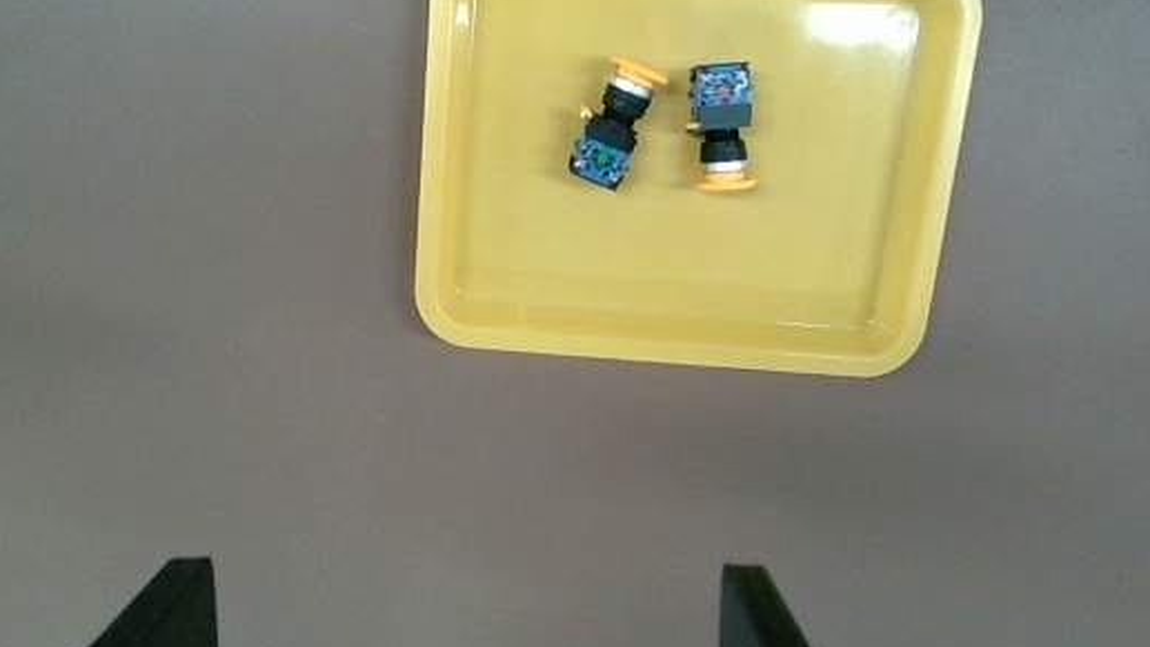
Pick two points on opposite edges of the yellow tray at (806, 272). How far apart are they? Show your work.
Physical size: about 33.1 cm
Opposite edges: (424, 128), (952, 170)
Size in pixels = sqrt((952 - 424)^2 + (170 - 128)^2) = 530 px
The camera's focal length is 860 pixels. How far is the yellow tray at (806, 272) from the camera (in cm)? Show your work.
Distance from the camera = focal length * physical size / size in pixels = 860 * 33.1 / 530 = 53.7 cm
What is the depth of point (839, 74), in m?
0.55
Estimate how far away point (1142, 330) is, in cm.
58.3
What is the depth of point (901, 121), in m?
0.56
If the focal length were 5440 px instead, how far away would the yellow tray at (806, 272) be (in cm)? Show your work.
Distance from the camera = focal length * physical size / size in pixels = 5440 * 33.1 / 530 = 339.7 cm
